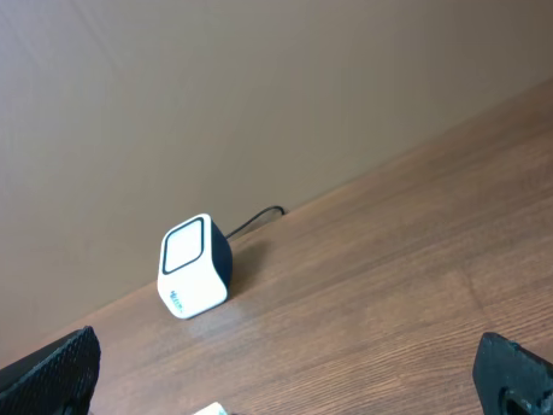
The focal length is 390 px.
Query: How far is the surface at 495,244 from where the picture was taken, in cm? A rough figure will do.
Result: It's 34 cm away.
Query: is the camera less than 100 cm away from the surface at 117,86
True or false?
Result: True
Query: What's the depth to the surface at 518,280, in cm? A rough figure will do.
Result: I'd estimate 30 cm.
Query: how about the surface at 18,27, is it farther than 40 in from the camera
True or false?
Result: False
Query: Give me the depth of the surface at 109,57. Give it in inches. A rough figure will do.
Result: Looks like 22 in.
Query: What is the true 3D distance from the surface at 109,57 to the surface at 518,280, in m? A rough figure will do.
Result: I get 0.56 m.
